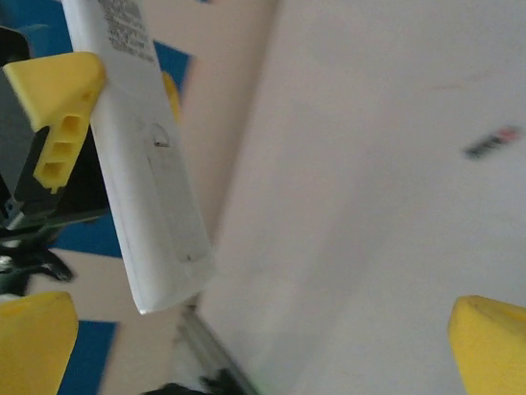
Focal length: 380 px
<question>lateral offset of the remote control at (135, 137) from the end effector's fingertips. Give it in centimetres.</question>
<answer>Left 5.6 cm.</answer>
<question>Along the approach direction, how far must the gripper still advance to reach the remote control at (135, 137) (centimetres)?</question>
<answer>~8.8 cm.</answer>
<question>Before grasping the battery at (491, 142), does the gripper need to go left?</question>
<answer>No.</answer>
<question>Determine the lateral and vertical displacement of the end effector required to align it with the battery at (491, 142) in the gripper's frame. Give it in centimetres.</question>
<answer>Right 19.5 cm and down 4.5 cm.</answer>
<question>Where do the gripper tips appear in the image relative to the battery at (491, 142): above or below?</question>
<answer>Below.</answer>
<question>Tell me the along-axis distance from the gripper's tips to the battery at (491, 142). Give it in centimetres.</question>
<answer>~22.9 cm.</answer>
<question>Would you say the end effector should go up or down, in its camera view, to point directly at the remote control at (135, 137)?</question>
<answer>Up.</answer>
